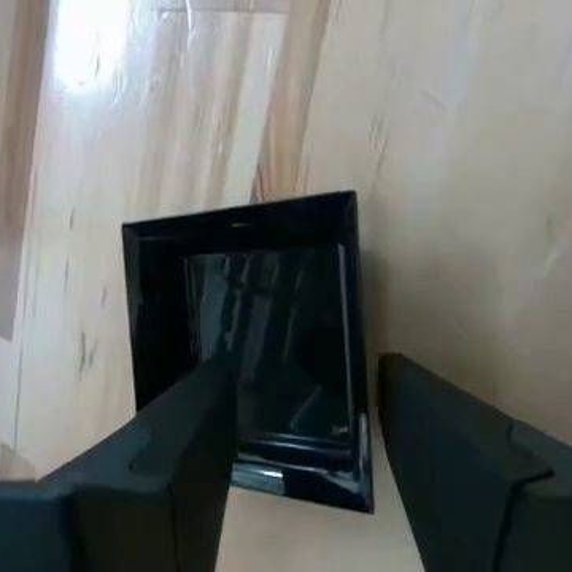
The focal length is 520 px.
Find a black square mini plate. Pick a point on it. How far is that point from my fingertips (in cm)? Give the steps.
Where the fingertips would meet: pixel (314, 380), depth ~ 11.0 cm
Black square mini plate: pixel (231, 343), depth ~ 11.6 cm
Forward = object depth - fingertip depth = 11.6 - 11.0 = 0.6 cm
Right of the fingertips ~ -1.8 cm
Down from the fingertips ~ -0.7 cm
Total distance = sqrt(forward**2 + right**2 + down**2) = sqrt(0.6**2 + (-1.8)**2 + (-0.7)**2) = 2.0 cm
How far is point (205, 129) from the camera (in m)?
0.132
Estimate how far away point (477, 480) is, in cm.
6.7
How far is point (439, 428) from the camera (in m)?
0.077
